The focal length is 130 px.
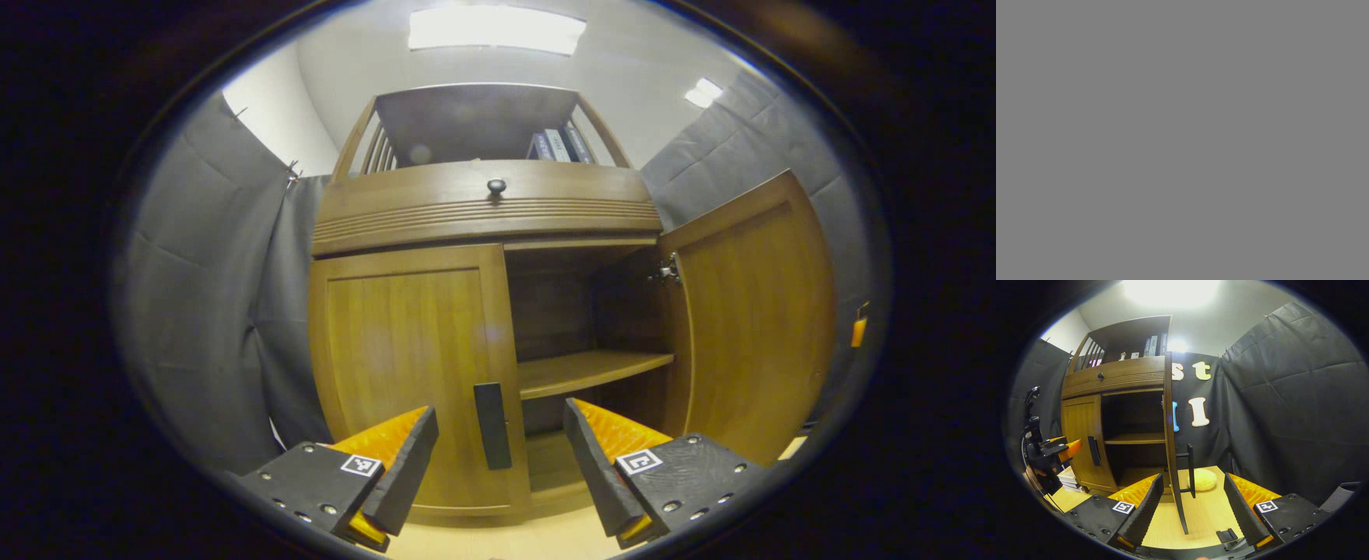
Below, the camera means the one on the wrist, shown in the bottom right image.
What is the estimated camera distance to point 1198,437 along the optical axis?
125.9 centimetres

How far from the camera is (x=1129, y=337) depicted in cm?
62.9

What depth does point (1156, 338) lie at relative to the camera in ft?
1.934

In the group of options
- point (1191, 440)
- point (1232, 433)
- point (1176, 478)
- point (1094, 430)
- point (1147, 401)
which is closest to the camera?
point (1176, 478)

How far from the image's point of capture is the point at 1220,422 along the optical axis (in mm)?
1260

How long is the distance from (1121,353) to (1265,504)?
1092 millimetres

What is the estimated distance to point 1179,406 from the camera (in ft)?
4.112

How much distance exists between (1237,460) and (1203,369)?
1.153 metres

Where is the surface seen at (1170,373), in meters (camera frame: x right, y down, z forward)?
(-0.021, -0.082, 0.184)

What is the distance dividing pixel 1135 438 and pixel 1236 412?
2.745 feet

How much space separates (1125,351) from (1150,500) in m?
1.022

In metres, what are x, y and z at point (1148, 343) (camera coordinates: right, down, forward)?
(-0.211, -0.514, 0.594)

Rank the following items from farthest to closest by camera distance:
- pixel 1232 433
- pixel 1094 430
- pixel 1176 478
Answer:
pixel 1232 433, pixel 1094 430, pixel 1176 478

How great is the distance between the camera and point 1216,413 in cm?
127.9

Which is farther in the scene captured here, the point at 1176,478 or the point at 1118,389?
the point at 1118,389

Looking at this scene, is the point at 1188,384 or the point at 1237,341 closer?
the point at 1237,341

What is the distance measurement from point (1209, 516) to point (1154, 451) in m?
0.618

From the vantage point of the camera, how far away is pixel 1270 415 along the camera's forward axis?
0.601 metres

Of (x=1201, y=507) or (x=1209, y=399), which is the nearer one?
(x=1201, y=507)

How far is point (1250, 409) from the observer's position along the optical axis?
821 mm

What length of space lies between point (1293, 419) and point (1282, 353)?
0.410m

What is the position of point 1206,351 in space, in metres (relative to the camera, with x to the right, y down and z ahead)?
(0.281, -0.973, 1.318)

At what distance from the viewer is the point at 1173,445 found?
191 mm
